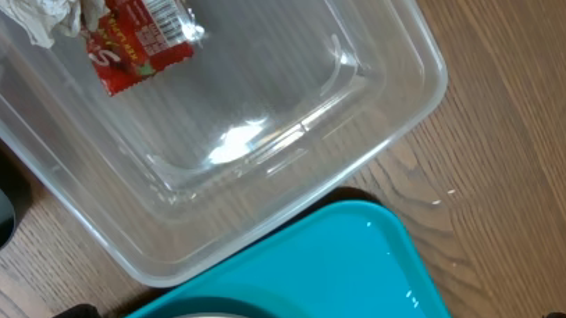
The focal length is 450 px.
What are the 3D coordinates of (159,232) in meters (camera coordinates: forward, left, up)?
(0.326, 0.087, -0.052)

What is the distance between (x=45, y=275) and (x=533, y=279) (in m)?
0.390

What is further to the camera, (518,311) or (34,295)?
(518,311)

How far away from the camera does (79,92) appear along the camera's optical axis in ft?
0.978

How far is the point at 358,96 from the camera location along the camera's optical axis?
1.050 ft

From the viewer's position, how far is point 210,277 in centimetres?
33.5

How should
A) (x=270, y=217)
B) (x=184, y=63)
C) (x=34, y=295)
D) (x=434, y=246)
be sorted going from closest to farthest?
(x=270, y=217) → (x=184, y=63) → (x=34, y=295) → (x=434, y=246)

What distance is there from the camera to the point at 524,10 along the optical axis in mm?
322

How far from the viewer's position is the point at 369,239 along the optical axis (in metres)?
0.347

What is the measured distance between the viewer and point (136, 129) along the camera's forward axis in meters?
0.308

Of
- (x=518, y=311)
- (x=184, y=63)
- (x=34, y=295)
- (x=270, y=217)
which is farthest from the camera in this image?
(x=518, y=311)

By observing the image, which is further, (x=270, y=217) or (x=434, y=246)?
(x=434, y=246)

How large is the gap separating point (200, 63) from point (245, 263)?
0.481 feet

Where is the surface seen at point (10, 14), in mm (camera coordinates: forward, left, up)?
(248, 141, 75)

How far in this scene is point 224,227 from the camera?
13.05 inches

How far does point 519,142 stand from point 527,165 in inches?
0.88

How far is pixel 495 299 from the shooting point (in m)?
0.377

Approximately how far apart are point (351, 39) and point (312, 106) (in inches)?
2.09

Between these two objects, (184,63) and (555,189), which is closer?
(184,63)

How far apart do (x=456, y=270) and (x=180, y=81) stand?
264mm

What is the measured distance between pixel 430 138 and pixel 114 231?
228 millimetres

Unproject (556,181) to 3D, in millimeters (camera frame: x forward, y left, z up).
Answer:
(358, -229, -19)

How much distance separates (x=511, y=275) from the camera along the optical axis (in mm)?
373
